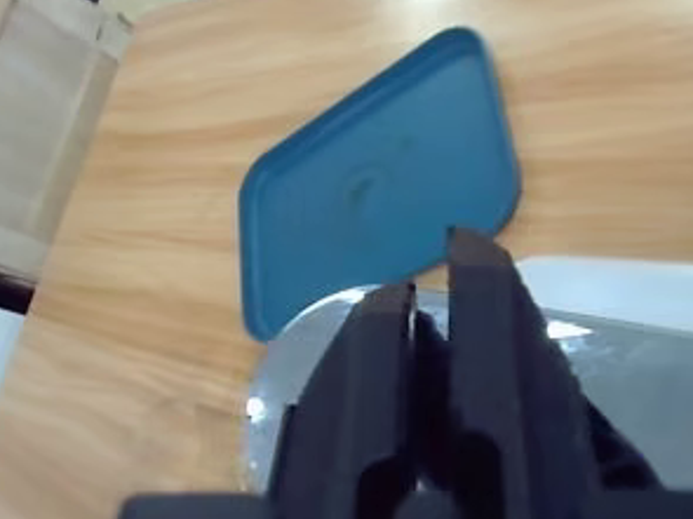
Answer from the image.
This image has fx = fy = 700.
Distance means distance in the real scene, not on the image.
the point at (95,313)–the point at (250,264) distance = 21.4 centimetres.
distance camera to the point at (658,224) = 33.3 centimetres.
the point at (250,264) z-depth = 53.3 centimetres.
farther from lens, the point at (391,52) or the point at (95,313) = The point at (95,313).
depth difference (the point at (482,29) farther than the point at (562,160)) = 7.6 centimetres.
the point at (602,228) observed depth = 35.2 centimetres.
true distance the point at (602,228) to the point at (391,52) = 22.9 centimetres.
